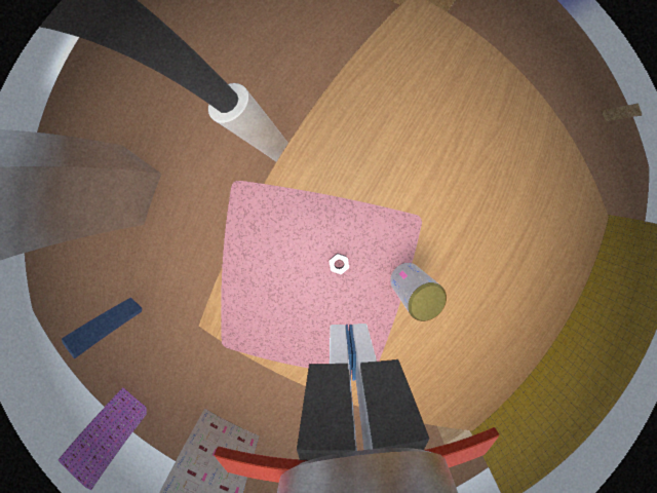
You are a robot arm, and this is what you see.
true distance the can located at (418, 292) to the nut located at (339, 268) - 160 mm
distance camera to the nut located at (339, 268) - 420 mm
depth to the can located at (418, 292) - 308 mm
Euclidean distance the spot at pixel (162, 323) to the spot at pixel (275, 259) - 1441 mm
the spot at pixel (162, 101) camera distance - 947 mm
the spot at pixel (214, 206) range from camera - 1079 mm
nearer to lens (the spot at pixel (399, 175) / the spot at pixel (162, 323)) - The spot at pixel (399, 175)
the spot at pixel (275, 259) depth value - 428 mm
